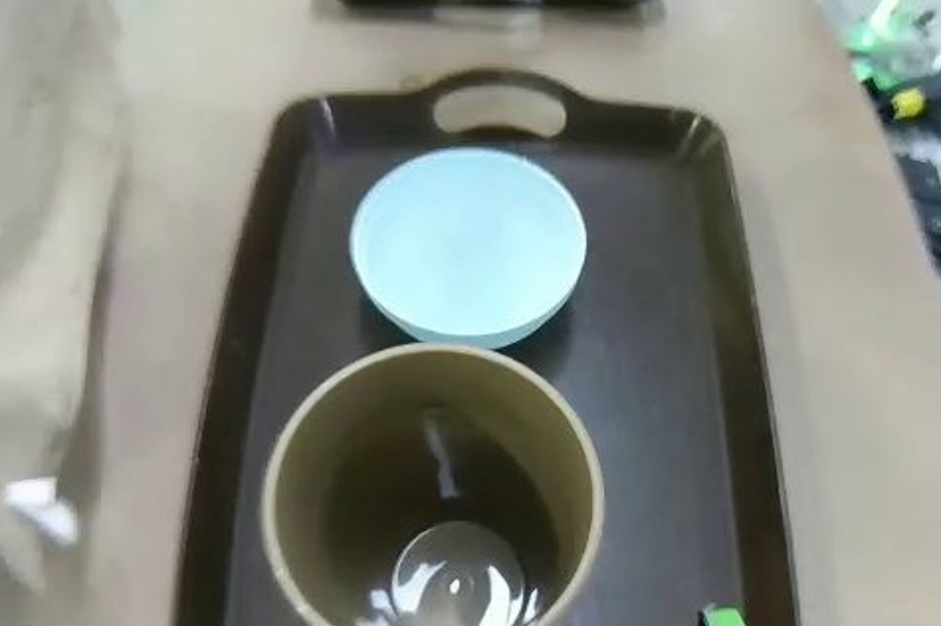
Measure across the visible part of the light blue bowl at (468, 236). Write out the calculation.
Real size ≈ 11.4 cm
Edge pixels: (351, 248), (585, 248)
Size in the image = 585 - 351 = 234 px
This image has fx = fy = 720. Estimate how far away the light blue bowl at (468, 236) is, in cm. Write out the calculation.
Depth = focal length × real size / size in the image = 720 × 11.4 / 234 = 35.1 cm
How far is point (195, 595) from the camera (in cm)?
29.4
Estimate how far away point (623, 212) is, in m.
0.425
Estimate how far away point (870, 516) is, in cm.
36.6
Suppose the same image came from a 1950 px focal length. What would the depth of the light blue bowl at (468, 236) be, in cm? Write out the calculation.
Depth = focal length × real size / size in the image = 1950 × 11.4 / 234 = 95.0 cm
